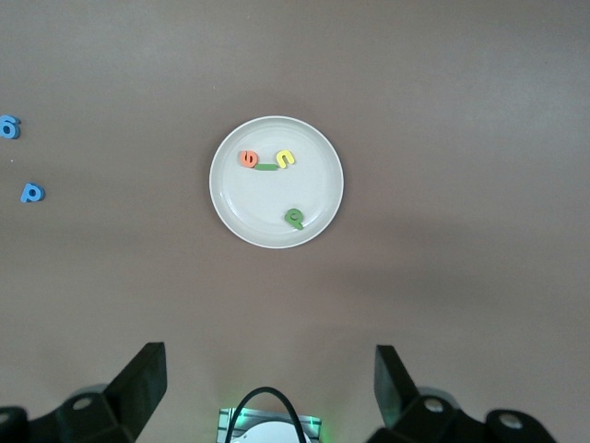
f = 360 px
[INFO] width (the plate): 199 mm
